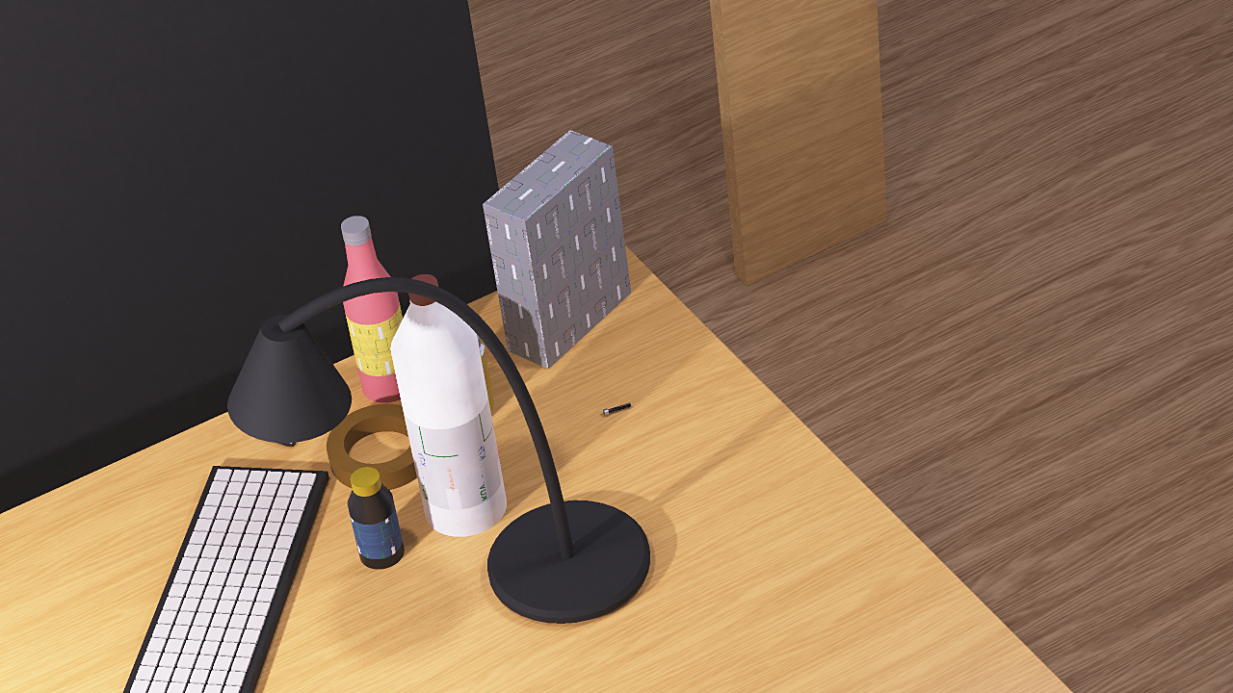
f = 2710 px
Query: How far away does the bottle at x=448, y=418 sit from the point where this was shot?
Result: 2.73 meters
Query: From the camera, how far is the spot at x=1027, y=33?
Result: 4.91 meters
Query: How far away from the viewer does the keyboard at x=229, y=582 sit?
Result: 2.80 meters
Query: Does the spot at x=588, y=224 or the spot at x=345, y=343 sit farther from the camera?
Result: the spot at x=345, y=343
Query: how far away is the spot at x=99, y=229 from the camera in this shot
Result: 3.25 meters
